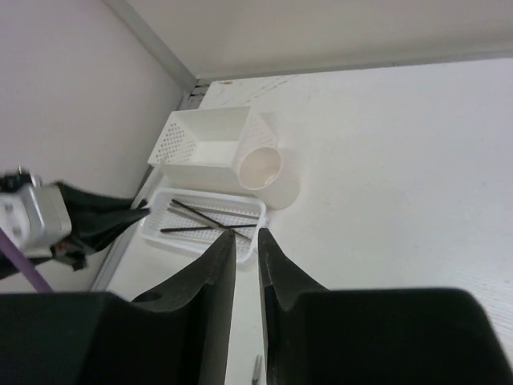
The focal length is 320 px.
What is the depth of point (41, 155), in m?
0.626
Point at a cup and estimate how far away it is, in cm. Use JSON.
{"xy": [262, 174], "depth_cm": 52.1}
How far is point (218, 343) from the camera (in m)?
0.088
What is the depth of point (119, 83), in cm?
75.2
